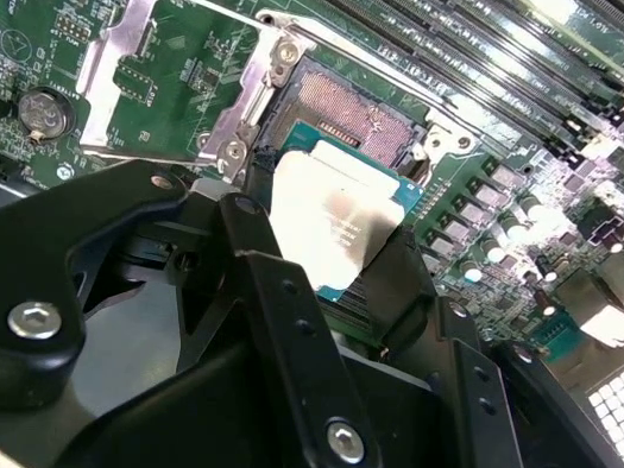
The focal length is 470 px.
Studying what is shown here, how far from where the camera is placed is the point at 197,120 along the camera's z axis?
0.652ft

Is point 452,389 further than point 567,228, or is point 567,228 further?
point 567,228

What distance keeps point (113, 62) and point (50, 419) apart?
0.112 metres

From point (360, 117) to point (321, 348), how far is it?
13.5cm

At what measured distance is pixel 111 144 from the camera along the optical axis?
20.5cm

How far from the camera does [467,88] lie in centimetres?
18.8

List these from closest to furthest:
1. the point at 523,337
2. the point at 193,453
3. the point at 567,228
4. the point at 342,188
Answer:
1. the point at 193,453
2. the point at 342,188
3. the point at 567,228
4. the point at 523,337

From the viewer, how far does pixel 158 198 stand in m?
0.102

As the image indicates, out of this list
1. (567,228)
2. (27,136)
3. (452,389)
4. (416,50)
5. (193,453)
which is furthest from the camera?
(567,228)

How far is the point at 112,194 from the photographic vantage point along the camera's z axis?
0.311 ft

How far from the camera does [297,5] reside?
17.4 centimetres

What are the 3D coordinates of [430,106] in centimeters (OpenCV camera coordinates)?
(4.7, -5.1, 19.1)

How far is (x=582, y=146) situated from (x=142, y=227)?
171 mm

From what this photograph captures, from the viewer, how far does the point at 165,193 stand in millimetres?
105

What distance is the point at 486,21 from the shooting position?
17.4 centimetres

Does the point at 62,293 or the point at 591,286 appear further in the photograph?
the point at 591,286

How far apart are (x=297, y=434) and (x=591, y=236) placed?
0.195 meters

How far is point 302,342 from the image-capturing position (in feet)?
0.251

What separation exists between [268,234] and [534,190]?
152 mm

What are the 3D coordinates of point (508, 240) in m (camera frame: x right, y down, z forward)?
(0.091, 0.003, 0.222)

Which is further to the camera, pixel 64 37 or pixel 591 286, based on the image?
pixel 591 286

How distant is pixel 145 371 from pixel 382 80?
14.6 cm

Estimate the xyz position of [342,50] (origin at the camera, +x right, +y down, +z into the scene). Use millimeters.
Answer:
(12, -70, 180)
